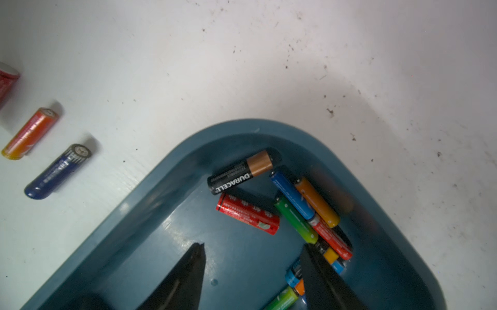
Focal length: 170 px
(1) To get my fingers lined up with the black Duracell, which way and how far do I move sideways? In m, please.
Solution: left 0.005 m
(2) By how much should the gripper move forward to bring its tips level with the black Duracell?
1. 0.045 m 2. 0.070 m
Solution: 1
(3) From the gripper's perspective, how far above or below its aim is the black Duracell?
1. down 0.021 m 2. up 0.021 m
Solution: 2
